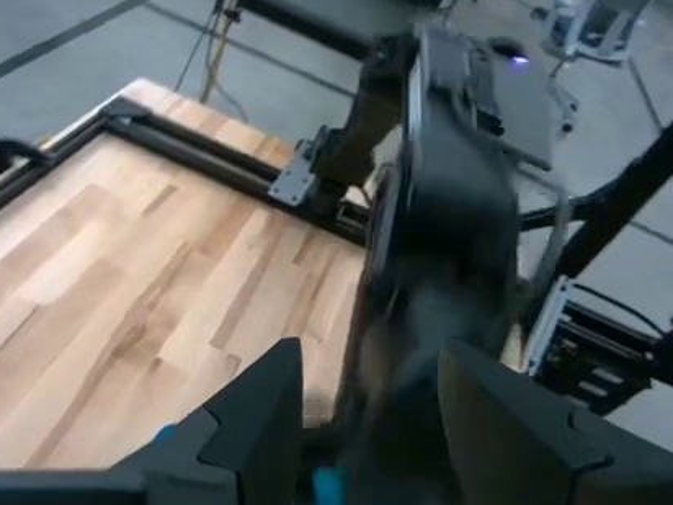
distance the spot at (x=557, y=344) to the spot at (x=74, y=221) (m): 0.73
the spot at (x=317, y=177) z-depth (m): 0.80
the spot at (x=178, y=281) depth from viewpoint (m): 0.67
depth of the spot at (x=263, y=97) (m): 2.67
the spot at (x=366, y=200) depth value (m): 0.86
